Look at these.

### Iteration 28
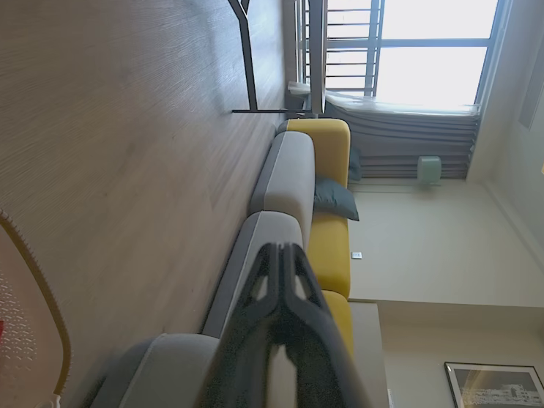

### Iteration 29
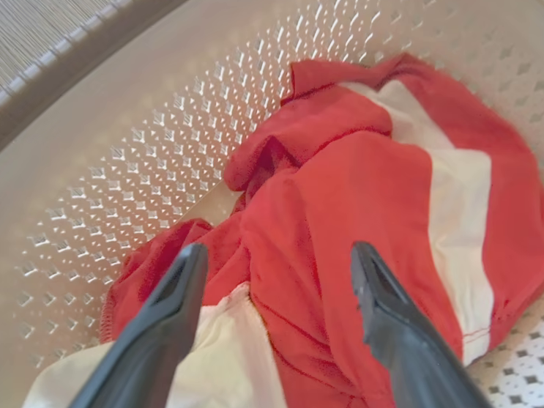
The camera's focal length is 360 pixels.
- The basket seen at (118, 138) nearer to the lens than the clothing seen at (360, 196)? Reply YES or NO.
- YES
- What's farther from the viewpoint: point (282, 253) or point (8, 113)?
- point (282, 253)
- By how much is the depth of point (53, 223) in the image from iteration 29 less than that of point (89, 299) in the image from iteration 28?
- 0.62 metres
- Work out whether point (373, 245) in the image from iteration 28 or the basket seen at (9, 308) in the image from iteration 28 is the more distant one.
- point (373, 245) in the image from iteration 28
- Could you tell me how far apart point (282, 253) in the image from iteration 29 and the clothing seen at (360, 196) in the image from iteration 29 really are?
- 0.05 metres
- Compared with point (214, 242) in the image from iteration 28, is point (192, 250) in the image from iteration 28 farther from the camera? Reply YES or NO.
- NO
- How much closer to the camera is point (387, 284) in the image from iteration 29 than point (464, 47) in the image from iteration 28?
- 3.14 metres
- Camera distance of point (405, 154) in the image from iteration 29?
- 0.19 metres
